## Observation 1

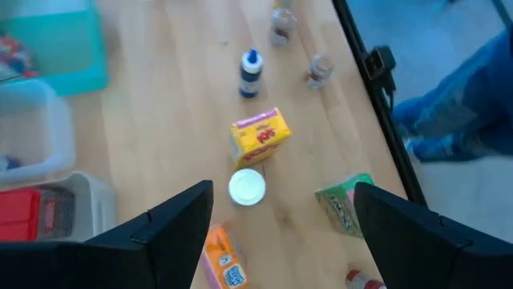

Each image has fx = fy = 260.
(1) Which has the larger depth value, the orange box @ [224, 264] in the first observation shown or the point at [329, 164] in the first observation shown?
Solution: The point at [329, 164] in the first observation shown is farther.
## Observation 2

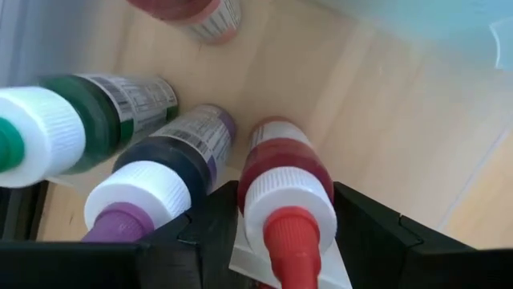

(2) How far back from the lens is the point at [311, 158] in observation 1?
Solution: Looks like 17.6 inches.
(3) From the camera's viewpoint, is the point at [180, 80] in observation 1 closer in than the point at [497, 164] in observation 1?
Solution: Yep.
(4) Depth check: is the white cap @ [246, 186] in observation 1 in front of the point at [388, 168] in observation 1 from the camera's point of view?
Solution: Yep.
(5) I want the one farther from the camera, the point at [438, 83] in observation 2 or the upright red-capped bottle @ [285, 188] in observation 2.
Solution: The point at [438, 83] in observation 2, it's more distant.
